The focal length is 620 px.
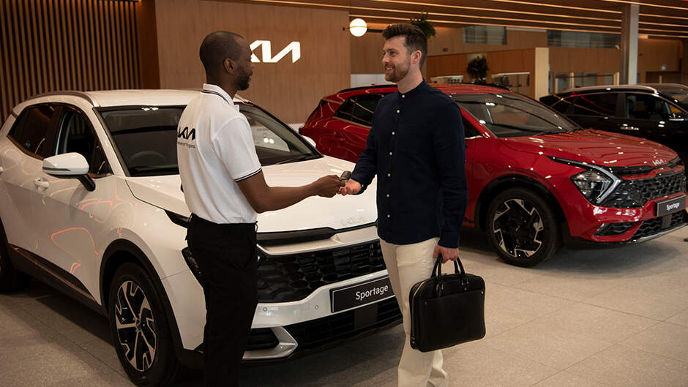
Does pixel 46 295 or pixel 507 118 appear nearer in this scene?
pixel 46 295

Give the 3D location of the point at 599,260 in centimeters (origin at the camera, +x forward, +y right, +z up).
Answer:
(530, 218, -58)

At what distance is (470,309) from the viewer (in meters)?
2.43

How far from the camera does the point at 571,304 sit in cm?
420

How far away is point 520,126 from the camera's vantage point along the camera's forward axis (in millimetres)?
5641

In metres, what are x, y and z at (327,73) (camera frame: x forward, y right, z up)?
(13.61, -0.36, 2.64)

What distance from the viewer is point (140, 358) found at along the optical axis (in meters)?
2.97

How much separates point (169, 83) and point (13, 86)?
2655mm

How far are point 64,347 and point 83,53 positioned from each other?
9166 mm

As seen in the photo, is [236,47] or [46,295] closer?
[236,47]

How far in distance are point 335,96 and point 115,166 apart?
3.66 meters

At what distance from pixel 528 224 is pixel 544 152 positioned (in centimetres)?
59

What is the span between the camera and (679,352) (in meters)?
3.36

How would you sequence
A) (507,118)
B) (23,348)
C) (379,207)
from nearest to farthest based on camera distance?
(379,207) < (23,348) < (507,118)

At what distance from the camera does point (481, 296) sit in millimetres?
2459

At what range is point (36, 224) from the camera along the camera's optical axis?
12.3 ft

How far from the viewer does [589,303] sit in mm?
4219

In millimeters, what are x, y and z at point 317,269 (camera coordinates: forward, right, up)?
(2791, -120, -343)

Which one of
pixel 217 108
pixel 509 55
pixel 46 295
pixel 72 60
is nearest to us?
pixel 217 108

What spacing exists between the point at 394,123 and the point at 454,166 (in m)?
0.31

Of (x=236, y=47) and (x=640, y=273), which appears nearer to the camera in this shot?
(x=236, y=47)

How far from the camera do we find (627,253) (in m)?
5.50

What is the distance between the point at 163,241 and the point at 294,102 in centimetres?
1070
